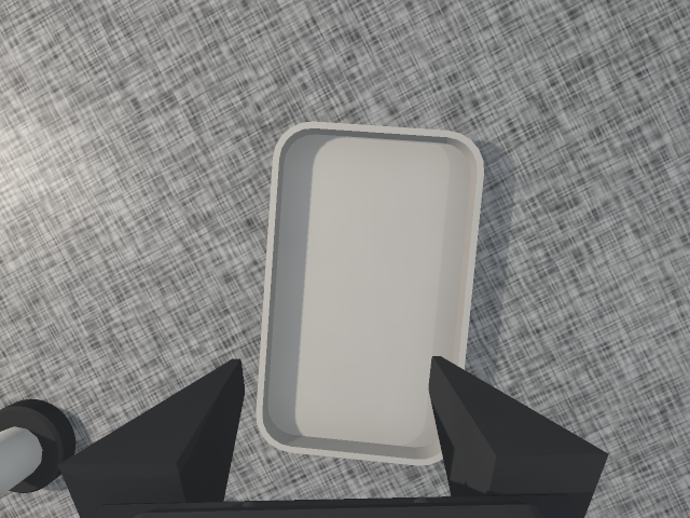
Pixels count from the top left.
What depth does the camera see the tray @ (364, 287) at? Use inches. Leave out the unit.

14.8

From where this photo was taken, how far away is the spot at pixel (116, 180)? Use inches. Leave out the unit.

15.1

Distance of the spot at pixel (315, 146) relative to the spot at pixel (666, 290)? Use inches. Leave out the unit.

14.2

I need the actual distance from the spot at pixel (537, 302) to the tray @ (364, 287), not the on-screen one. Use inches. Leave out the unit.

6.5

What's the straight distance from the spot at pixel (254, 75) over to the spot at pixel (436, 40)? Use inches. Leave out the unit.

6.8

